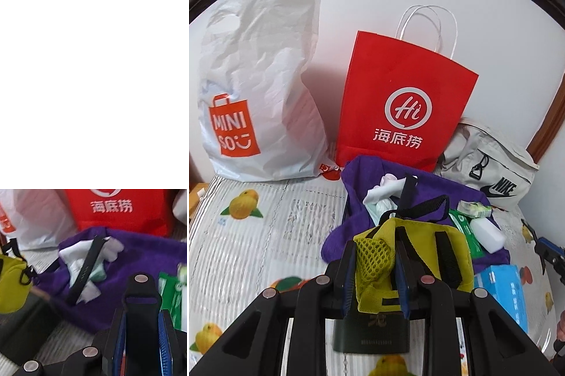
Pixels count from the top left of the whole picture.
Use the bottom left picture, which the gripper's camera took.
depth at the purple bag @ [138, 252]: 38 cm
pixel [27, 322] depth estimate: 27 cm
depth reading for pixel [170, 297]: 28 cm
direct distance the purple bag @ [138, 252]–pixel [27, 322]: 25 cm
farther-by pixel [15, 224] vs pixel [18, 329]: 17 cm
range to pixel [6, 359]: 31 cm
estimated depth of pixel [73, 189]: 40 cm
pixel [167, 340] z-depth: 9 cm
